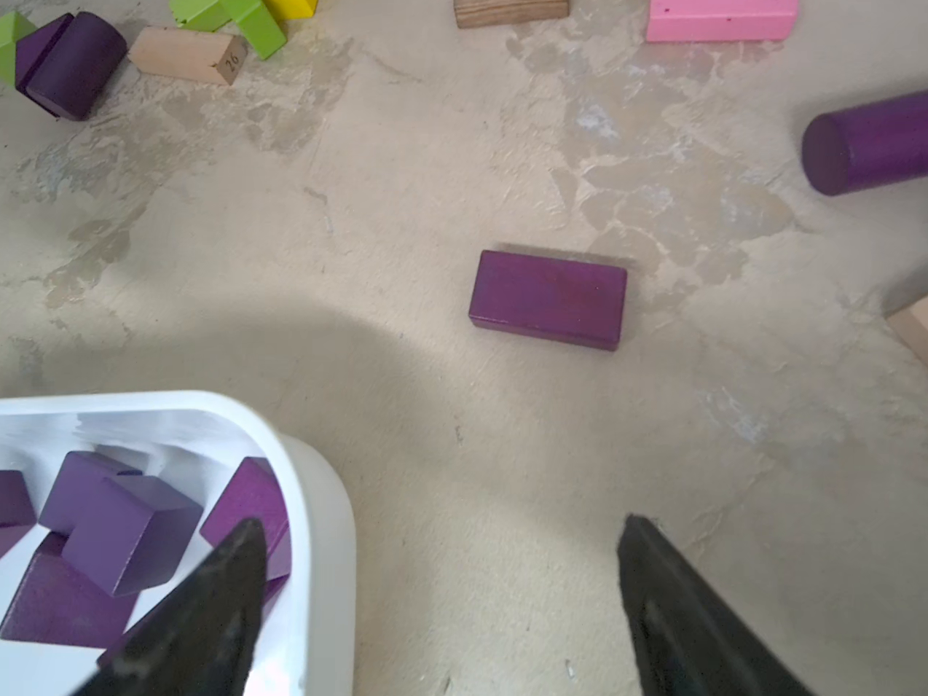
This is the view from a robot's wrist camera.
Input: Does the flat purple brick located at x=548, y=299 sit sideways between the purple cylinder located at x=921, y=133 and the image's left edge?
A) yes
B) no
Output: A
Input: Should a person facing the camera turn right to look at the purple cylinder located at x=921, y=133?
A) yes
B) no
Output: B
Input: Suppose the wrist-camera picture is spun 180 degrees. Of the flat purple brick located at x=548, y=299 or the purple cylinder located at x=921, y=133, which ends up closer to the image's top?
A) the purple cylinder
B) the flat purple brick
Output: B
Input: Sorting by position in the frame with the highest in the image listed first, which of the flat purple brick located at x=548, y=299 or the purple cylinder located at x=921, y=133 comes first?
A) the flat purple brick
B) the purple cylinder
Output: B
